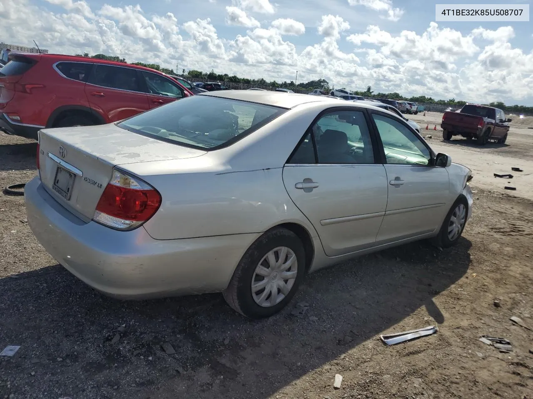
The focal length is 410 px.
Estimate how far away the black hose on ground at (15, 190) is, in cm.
528.5
